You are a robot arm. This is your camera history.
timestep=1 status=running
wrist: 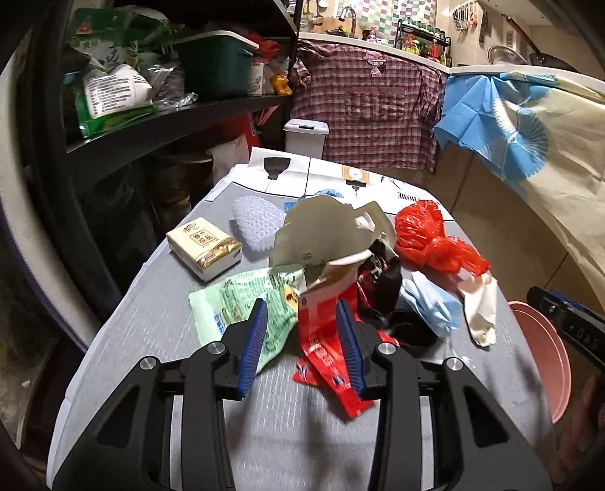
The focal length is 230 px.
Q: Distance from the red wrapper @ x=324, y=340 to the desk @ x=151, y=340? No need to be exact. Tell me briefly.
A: ~148 millimeters
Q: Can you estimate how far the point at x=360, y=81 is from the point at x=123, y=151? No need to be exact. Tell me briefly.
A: Looks like 1117 millimeters.
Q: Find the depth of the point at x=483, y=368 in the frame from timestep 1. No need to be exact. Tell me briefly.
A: It's 158 millimeters away.
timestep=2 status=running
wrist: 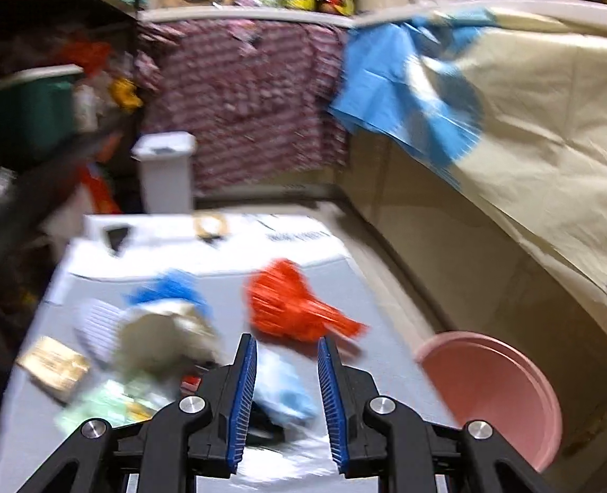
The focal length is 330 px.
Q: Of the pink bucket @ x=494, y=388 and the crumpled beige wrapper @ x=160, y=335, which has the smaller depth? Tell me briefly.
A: I'd say the crumpled beige wrapper.
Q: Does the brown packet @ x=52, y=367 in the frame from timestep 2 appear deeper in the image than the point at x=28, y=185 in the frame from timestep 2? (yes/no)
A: no
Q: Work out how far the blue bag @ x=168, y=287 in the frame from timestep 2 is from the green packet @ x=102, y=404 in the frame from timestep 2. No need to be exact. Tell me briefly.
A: The distance is about 153 millimeters.
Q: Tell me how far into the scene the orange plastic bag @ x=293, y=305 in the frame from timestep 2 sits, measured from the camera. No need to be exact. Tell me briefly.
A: 347 millimeters.
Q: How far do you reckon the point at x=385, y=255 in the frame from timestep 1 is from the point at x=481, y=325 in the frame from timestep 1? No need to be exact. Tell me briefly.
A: Roughly 143 millimeters.
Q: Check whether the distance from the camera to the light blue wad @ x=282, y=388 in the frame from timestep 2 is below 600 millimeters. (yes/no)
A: yes
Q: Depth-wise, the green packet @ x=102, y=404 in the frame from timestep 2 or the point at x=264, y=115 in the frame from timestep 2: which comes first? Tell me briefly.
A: The green packet @ x=102, y=404 in the frame from timestep 2, I think.
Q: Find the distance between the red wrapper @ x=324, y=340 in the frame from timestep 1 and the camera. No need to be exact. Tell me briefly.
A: Looks like 173 millimeters.
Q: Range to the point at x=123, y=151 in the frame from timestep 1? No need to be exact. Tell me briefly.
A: About 165 millimeters from the camera.
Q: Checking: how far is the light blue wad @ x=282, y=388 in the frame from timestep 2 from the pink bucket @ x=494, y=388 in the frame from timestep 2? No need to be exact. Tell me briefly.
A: About 394 millimeters.
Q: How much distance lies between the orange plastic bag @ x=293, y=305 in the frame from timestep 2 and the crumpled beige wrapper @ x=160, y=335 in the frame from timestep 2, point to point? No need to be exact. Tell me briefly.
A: Looks like 143 millimeters.
